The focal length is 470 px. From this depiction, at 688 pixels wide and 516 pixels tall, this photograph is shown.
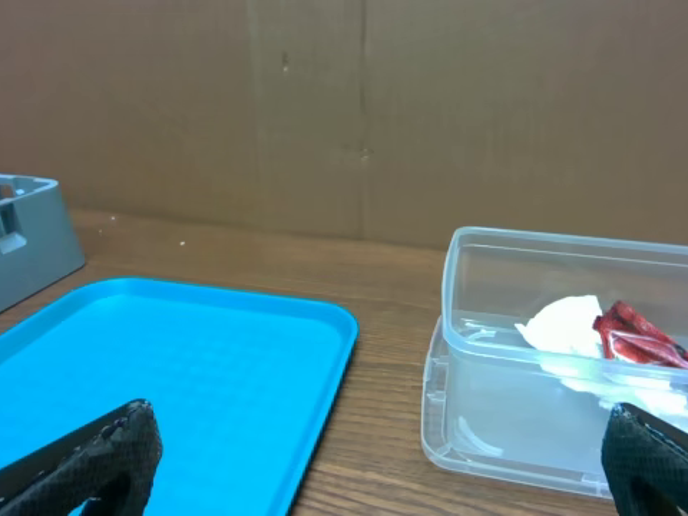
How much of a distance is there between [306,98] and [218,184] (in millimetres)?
190

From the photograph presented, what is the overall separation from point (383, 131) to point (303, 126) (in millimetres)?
108

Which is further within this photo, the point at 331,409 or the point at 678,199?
the point at 678,199

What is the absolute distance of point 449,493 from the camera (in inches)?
11.74

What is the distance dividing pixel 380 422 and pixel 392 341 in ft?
0.36

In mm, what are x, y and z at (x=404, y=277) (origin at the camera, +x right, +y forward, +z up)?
(78, 582, -24)

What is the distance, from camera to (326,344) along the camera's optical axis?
0.45 meters

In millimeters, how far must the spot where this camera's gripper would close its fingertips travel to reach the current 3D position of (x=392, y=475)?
246

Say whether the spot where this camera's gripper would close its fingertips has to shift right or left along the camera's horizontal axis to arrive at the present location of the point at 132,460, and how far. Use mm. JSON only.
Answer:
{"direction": "left", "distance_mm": 46}

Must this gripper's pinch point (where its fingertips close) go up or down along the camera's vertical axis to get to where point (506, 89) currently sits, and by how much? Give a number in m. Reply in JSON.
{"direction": "up", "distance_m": 0.230}

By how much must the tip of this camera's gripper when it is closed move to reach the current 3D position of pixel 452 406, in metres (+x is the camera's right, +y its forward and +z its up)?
(0.065, 0.209, -0.064)

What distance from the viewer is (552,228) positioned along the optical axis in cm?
57.5

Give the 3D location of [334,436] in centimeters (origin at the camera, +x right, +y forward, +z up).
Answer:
(-0.6, 34.6, -13.2)

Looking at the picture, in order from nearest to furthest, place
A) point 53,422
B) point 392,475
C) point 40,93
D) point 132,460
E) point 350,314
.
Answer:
point 132,460 < point 392,475 < point 53,422 < point 350,314 < point 40,93

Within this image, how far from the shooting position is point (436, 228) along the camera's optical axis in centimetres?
62.2

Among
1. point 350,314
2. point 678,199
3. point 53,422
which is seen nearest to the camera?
point 53,422

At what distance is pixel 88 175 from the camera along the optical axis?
760 mm

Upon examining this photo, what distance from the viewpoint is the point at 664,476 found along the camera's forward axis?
0.07 metres

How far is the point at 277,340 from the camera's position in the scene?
453mm

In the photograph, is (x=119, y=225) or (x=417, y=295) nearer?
(x=417, y=295)

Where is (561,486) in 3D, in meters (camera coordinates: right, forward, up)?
(0.144, 0.296, -0.151)

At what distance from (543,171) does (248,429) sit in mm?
440

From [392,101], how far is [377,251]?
202mm

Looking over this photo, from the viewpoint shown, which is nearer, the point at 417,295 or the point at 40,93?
the point at 417,295

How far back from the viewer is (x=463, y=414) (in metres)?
0.30

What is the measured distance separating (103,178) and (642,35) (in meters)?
0.76

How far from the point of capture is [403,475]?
0.31 metres
